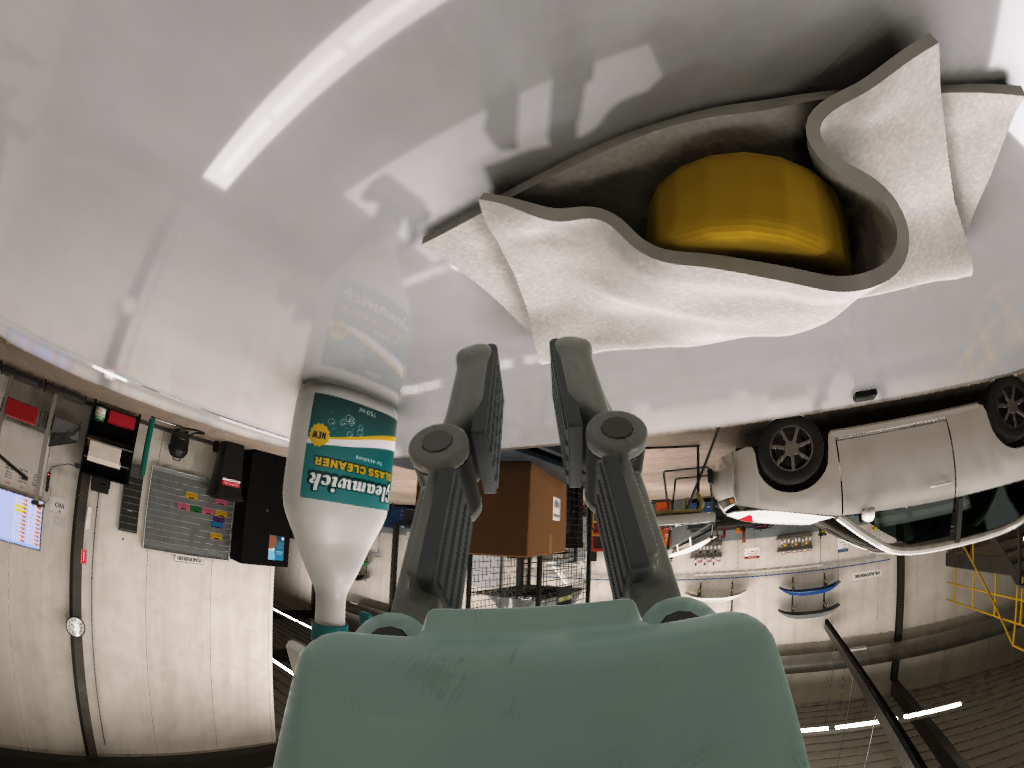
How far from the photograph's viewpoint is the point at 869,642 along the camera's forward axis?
7.132 meters

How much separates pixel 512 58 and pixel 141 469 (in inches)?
283.56

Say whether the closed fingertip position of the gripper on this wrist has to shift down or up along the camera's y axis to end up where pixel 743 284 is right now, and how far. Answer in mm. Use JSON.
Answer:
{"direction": "up", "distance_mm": 32}

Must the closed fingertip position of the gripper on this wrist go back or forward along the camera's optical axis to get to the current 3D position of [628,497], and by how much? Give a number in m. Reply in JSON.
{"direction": "back", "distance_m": 0.052}

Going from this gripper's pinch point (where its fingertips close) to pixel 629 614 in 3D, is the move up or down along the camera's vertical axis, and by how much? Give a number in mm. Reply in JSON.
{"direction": "down", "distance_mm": 29}

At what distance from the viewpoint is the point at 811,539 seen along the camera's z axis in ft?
29.773

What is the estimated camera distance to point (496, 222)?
146 millimetres

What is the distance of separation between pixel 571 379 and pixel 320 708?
0.322ft

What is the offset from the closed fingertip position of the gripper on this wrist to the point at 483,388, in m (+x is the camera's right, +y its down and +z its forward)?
(-0.013, -0.003, -0.015)

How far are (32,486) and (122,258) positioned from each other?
733.8 cm

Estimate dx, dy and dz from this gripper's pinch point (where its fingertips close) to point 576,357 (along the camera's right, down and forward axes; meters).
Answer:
(0.015, -0.012, -0.008)

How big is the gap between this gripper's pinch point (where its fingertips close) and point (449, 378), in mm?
201

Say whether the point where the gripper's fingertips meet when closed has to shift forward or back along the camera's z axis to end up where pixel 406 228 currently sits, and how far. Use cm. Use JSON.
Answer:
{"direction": "forward", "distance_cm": 3.0}

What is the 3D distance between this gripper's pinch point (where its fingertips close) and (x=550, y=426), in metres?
0.323

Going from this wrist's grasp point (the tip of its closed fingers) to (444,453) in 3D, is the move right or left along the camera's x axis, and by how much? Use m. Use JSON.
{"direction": "left", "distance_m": 0.020}

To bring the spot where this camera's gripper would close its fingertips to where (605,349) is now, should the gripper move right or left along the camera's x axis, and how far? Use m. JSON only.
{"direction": "right", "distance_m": 0.045}

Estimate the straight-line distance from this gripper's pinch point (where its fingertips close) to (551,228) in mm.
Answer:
59

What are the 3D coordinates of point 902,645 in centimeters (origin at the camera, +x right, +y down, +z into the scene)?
(961.7, 644.0, 617.7)

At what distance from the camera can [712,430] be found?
3948mm

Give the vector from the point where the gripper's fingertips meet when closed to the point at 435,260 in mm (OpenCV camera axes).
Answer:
(-39, -59, 52)
